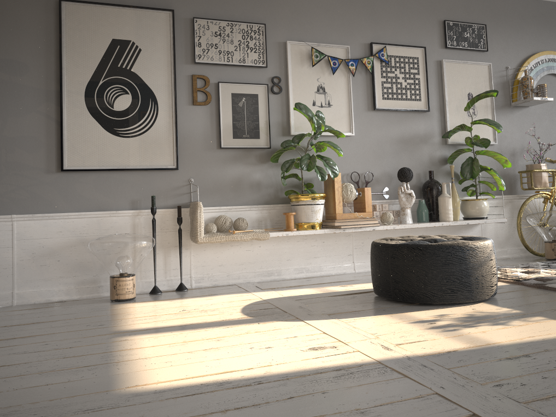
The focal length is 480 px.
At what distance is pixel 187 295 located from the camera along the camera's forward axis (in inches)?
132

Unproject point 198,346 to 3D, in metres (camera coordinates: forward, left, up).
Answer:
(2.10, 0.34, -0.58)

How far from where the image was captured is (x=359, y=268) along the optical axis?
414 centimetres

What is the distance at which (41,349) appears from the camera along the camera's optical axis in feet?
7.05

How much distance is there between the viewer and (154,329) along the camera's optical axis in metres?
2.43

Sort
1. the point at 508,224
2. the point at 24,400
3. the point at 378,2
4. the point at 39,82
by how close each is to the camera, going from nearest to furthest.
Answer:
1. the point at 24,400
2. the point at 39,82
3. the point at 378,2
4. the point at 508,224

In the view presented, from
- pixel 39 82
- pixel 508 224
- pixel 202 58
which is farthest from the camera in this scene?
pixel 508 224

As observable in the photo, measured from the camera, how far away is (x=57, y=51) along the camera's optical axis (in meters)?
3.38

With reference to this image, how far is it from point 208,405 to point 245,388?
15 centimetres

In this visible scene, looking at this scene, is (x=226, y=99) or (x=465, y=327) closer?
(x=465, y=327)

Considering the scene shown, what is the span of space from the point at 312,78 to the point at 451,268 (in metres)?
2.08

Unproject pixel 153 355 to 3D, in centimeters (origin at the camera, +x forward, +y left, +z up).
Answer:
(199, 50, -59)

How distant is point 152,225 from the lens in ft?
11.3

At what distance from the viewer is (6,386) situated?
170 centimetres

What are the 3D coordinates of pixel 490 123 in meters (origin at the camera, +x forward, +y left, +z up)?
(4.19, -1.85, 0.74)

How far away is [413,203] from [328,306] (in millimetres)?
1669

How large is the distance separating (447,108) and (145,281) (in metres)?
3.08

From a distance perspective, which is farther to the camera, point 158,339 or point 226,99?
point 226,99

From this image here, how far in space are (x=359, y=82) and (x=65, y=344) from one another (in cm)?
310

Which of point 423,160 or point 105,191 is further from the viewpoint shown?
point 423,160

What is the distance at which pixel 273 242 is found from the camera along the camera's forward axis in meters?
3.90

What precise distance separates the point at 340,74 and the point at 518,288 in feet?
7.12

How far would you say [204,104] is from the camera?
371cm
